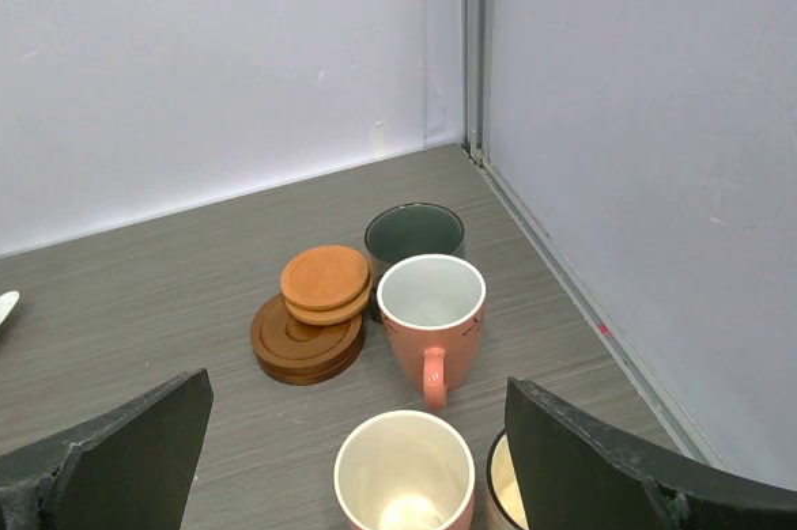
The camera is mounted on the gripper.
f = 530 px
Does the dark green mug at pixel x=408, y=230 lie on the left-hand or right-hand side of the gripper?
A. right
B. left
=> A
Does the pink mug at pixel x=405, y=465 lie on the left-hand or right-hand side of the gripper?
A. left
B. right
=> B
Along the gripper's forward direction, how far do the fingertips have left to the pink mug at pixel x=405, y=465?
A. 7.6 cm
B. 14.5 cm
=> A
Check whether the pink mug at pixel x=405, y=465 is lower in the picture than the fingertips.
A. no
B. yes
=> B
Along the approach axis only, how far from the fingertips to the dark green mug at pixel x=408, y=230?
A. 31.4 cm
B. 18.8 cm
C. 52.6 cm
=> A
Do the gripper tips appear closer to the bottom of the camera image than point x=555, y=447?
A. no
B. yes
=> A
